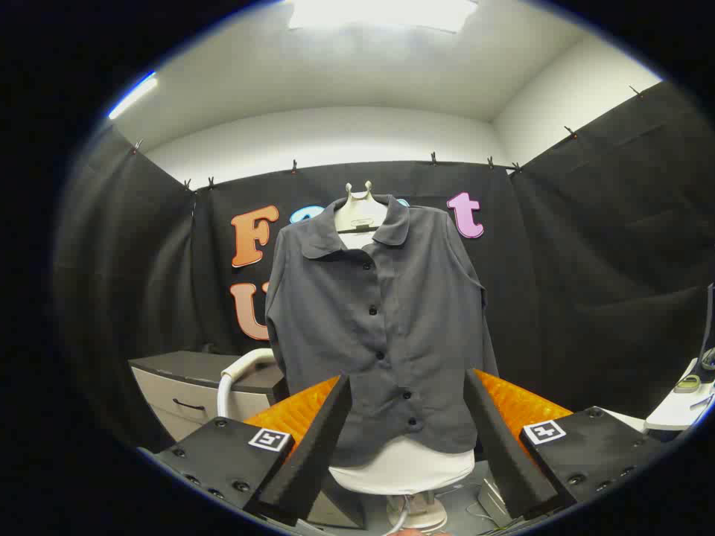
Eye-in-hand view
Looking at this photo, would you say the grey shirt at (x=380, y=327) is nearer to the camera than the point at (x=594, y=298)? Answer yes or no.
yes

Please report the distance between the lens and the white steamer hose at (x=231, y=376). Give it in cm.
The distance from the camera to the white steamer hose at (x=231, y=376) is 43.2 centimeters.

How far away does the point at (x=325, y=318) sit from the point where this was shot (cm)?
As far as I can tell, the point at (x=325, y=318) is 44.8 centimeters from the camera.

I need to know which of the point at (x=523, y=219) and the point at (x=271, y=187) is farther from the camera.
Of the point at (x=523, y=219) and the point at (x=271, y=187), the one with the larger depth is the point at (x=271, y=187).

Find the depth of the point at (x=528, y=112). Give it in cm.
Measured from the camera, the point at (x=528, y=112) is 101.2 centimeters away.

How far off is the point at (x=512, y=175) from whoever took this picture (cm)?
Along the camera's viewing axis, the point at (x=512, y=175) is 109.5 centimeters out.

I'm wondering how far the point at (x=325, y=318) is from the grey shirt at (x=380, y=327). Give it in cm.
Going straight from the grey shirt at (x=380, y=327) to the point at (x=325, y=318) covers 10.7 centimeters.

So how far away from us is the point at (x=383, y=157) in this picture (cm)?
The camera sees the point at (x=383, y=157) at a depth of 131.3 centimeters.

